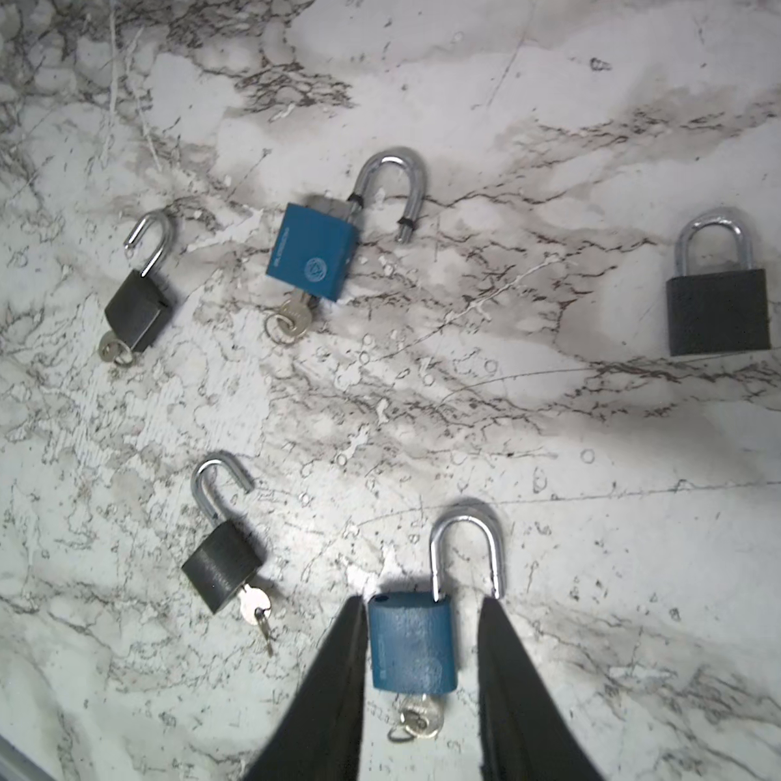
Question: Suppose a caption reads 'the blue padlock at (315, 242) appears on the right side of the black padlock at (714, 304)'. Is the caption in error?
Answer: yes

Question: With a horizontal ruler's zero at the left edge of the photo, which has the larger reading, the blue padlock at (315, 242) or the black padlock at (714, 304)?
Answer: the black padlock

